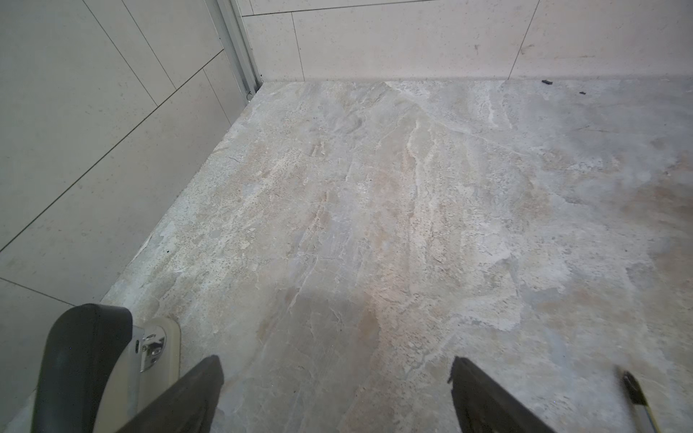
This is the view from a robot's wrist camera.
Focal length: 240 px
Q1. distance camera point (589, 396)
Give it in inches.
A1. 5.1 in.

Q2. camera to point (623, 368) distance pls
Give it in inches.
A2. 5.3 in.

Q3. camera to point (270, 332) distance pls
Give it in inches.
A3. 6.7 in.

